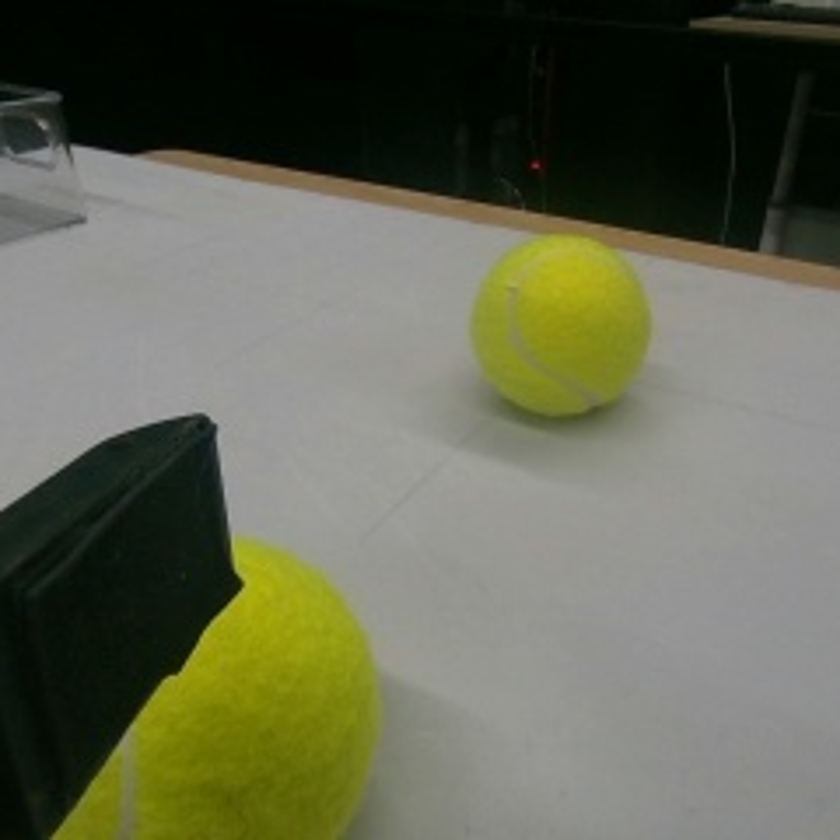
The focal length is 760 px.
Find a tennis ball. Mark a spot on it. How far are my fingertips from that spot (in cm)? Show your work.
Where the fingertips would meet: at (593, 478), depth ≈ 11.2 cm
Tennis ball: at (558, 323), depth ≈ 25.2 cm
Ahead = object depth - fingertip depth = 25.2 - 11.2 = 14.0 cm
Right of the fingertips ≈ 0.0 cm
Down from the fingertips ≈ -4.1 cm
Total distance = √(ahead² + right² + down²) = √(14.0² + 0.0² + (-4.1)²) = 14.6 cm
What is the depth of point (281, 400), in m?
0.294
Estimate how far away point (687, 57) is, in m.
1.431
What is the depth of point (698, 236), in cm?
165.0
